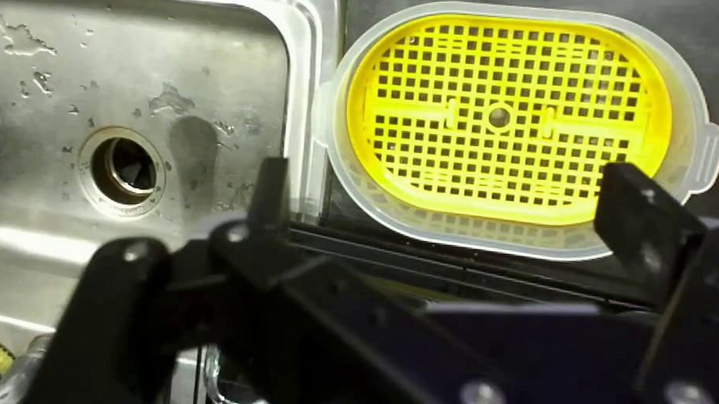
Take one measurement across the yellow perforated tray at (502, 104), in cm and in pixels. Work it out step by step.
True size ≈ 23.5 cm
Opposite edges: (347, 108), (669, 131)
Size in the image = √((669 - 347)² + (131 - 108)²) = 323 px
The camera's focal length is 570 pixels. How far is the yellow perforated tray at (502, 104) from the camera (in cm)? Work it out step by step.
Distance = focal length · true size / size in the image = 570 · 23.5 / 323 = 41.5 cm
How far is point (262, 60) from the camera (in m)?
0.615
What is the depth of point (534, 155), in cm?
44.9
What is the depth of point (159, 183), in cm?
67.5
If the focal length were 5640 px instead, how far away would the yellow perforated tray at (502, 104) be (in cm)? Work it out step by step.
Distance = focal length · true size / size in the image = 5640 · 23.5 / 323 = 410.3 cm
